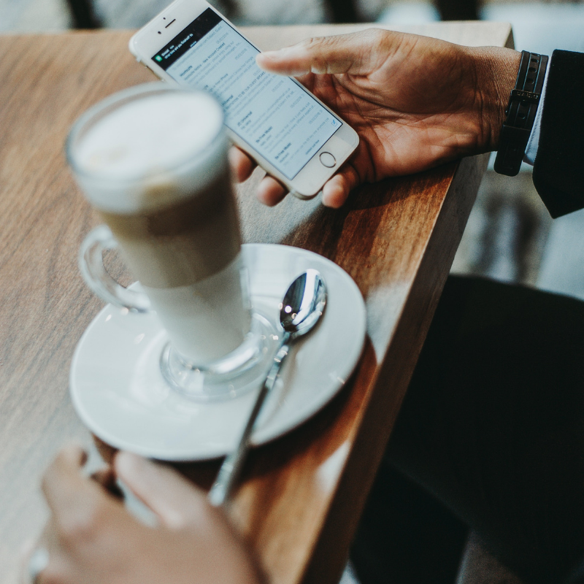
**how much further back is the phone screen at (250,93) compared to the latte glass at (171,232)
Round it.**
5 inches

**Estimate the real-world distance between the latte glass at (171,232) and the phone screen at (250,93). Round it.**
6 inches

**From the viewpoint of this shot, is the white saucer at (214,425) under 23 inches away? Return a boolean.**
True

